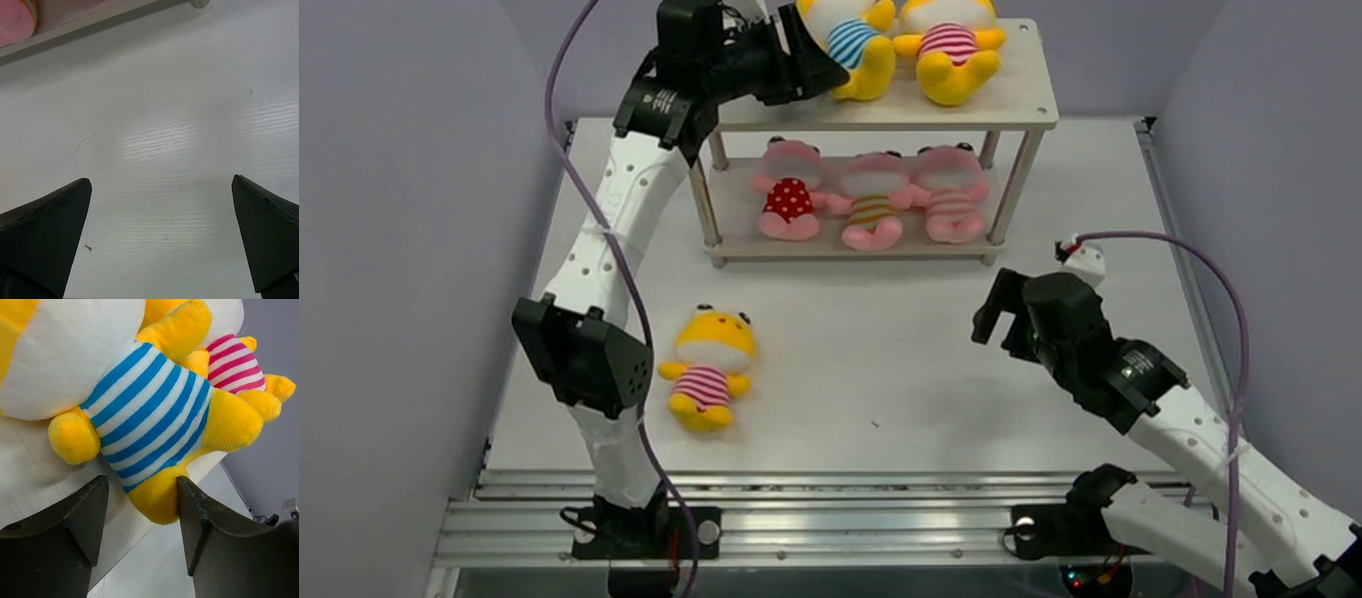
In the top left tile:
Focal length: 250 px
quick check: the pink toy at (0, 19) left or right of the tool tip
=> Left
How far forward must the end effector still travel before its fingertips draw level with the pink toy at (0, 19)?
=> 6.1 in
